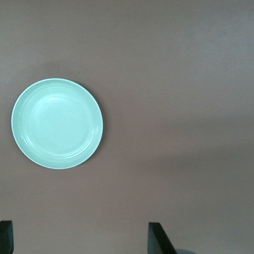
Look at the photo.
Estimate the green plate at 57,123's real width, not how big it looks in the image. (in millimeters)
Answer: Around 198 mm
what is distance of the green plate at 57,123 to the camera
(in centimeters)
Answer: Around 51.9 cm
